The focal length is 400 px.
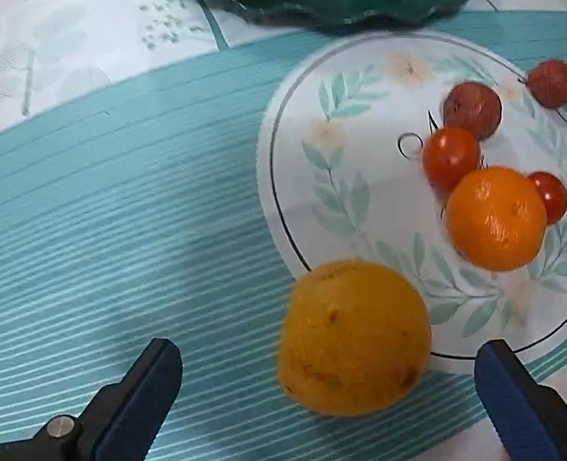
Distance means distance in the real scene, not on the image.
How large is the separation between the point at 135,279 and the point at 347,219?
98 mm

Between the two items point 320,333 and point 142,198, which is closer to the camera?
point 320,333

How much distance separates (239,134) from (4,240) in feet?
0.45

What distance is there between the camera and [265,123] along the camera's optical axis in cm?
19.8

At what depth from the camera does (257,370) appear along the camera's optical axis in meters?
0.15

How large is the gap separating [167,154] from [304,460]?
0.15 meters

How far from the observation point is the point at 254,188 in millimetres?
184

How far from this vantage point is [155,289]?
6.55 inches

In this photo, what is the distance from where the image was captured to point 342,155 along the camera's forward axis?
191mm

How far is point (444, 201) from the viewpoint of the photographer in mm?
183

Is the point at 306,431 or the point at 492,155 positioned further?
the point at 492,155

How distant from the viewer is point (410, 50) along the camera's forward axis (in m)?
0.22

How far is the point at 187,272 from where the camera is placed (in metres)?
0.17

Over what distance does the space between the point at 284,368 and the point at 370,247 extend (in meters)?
0.07

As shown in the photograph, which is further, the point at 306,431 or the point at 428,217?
the point at 428,217

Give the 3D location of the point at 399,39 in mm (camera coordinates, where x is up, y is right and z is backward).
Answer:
(120, 70, -224)

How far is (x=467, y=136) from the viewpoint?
169 millimetres

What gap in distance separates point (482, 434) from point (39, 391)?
0.646 feet

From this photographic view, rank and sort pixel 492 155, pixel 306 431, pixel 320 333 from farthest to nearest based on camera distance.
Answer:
pixel 492 155 → pixel 306 431 → pixel 320 333

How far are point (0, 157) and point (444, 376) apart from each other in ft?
0.85

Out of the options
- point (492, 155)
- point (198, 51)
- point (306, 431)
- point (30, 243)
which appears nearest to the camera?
point (306, 431)

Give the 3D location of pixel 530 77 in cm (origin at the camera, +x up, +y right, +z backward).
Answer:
(9.7, 15.2, -20.6)

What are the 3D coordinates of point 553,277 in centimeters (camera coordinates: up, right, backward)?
(-2.4, 13.5, -16.9)
